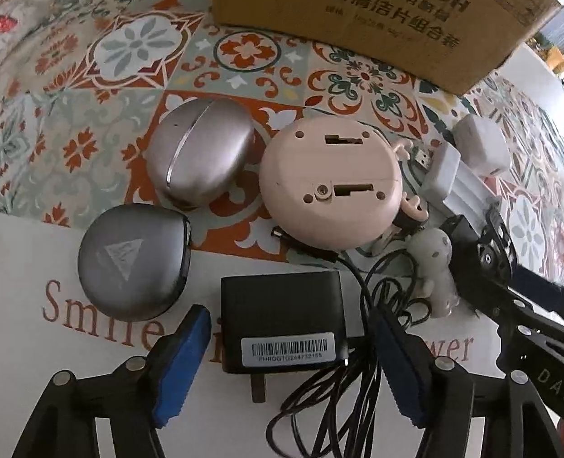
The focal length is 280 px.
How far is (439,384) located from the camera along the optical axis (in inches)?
2.39

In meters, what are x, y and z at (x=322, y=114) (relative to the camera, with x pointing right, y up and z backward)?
(0.026, 0.074, -0.169)

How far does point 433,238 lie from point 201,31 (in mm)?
222

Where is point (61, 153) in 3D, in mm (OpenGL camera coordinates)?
(-143, 50, -134)

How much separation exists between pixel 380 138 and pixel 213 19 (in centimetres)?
17.6

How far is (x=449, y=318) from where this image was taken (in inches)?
5.93

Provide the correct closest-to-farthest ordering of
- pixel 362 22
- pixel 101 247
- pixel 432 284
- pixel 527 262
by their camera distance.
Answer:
1. pixel 101 247
2. pixel 432 284
3. pixel 362 22
4. pixel 527 262

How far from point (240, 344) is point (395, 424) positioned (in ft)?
0.38

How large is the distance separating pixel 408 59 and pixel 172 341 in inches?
9.64

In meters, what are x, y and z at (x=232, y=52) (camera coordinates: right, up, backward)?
(-0.037, 0.129, -0.172)

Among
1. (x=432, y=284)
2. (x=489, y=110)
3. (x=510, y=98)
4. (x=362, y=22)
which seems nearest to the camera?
(x=432, y=284)

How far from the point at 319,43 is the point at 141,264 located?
0.669ft

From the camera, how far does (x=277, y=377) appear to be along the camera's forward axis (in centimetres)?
12.7

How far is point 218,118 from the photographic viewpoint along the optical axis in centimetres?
12.6

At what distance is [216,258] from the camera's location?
0.14 metres

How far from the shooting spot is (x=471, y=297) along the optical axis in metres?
0.13

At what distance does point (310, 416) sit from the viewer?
124 mm

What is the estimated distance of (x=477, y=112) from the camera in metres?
0.21

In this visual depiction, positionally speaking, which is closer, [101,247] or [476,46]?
[101,247]

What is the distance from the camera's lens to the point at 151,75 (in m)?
0.16

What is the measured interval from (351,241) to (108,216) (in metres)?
0.11

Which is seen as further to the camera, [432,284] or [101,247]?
[432,284]

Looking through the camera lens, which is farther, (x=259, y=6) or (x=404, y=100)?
(x=404, y=100)
